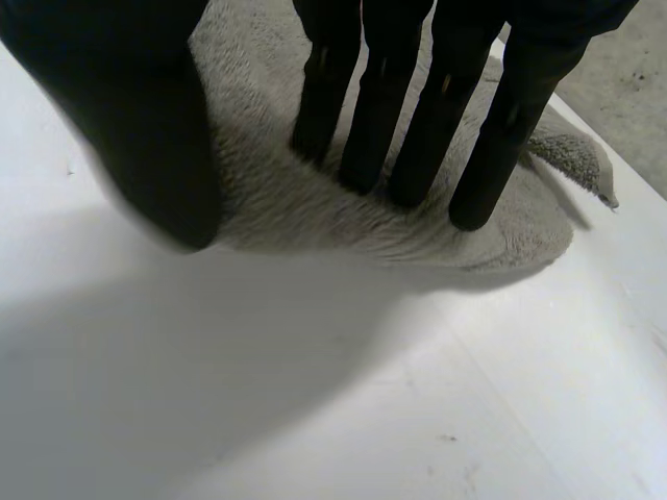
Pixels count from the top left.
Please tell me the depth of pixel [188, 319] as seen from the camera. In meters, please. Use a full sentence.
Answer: From the viewpoint of this photo, pixel [188, 319] is 0.107 m away.
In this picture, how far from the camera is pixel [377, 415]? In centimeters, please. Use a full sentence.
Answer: Measured from the camera, pixel [377, 415] is 11.7 cm away.
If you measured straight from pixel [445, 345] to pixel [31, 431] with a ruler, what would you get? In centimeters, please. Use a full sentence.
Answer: The distance of pixel [445, 345] from pixel [31, 431] is about 12.2 cm.
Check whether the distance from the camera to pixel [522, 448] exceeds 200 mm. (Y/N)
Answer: N
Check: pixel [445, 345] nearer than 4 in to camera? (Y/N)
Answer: N
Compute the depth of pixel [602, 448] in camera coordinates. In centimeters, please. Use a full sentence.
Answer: In camera coordinates, pixel [602, 448] has a depth of 15.7 cm.
